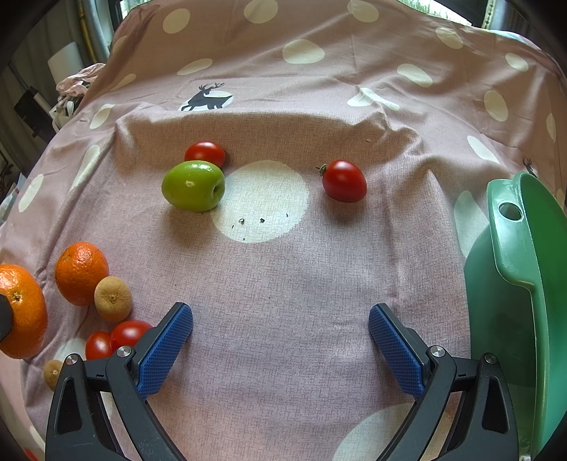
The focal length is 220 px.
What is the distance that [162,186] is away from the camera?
0.425ft

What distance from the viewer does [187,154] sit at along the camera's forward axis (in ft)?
0.47

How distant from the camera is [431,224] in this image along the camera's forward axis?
0.362 feet

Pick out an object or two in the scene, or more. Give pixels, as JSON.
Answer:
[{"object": "green bowl", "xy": [514, 269]}]

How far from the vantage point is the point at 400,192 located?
0.421 ft

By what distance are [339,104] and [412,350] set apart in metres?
0.23

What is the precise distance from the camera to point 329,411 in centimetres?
7.8

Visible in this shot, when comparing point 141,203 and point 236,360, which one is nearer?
point 236,360

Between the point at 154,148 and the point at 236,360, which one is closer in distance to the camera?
the point at 236,360

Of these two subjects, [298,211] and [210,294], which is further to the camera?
[298,211]

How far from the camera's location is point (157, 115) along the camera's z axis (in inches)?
6.36

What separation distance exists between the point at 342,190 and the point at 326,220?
2.2 centimetres

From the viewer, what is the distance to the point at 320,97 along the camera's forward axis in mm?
224

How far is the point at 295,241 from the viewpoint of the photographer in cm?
13.3

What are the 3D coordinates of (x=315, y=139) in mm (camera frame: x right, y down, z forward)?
(24, -70, 156)

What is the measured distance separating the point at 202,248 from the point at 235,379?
7.9cm

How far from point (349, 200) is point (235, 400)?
0.456 ft

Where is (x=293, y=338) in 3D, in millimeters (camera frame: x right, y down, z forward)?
(5, 54, 102)
